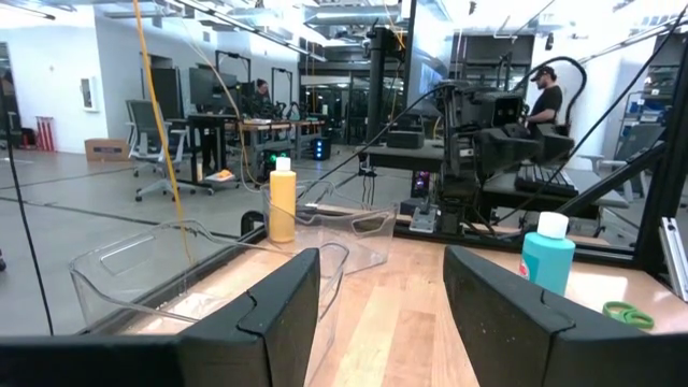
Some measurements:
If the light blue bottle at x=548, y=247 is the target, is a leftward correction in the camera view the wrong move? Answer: yes
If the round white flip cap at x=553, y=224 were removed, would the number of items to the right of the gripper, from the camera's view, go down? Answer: yes
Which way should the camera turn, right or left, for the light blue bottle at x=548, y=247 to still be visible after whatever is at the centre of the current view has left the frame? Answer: right
